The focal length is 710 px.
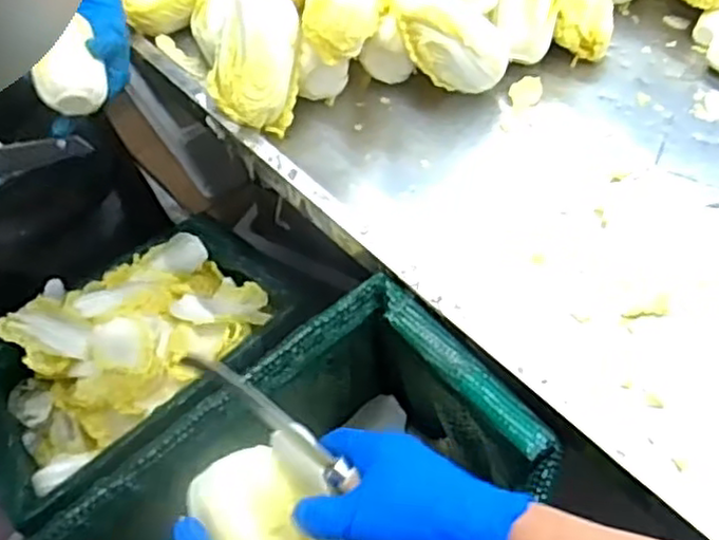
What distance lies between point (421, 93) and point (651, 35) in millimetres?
316

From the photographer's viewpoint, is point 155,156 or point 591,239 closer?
point 591,239

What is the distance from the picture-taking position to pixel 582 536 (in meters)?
0.36

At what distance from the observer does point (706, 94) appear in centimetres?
78.4

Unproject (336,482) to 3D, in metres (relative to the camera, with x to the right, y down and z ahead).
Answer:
(-0.012, 0.128, 0.435)

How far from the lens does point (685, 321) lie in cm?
61.8

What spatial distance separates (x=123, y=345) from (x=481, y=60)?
21.52 inches

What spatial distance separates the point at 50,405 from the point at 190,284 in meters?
0.23

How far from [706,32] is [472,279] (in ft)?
1.52

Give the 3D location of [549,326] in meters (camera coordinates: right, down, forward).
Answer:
(0.172, 0.051, 0.619)

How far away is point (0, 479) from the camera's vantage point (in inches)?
33.05

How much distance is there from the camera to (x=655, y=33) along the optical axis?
0.86m

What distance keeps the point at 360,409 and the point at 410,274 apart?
0.691 ft

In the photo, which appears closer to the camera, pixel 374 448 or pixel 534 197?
pixel 374 448

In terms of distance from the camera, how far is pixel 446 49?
0.75 meters

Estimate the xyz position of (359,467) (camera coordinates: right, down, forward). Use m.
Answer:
(0.002, 0.119, 0.432)

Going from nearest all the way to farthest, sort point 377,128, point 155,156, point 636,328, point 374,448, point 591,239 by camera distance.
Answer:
point 374,448 < point 636,328 < point 591,239 < point 377,128 < point 155,156

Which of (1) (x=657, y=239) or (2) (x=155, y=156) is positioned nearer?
(1) (x=657, y=239)

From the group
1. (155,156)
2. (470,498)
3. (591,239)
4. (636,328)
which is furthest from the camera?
(155,156)

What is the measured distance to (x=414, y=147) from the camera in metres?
0.79

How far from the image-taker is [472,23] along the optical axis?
779 mm

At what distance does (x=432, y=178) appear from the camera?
2.485 feet

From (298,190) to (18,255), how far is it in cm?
49.2
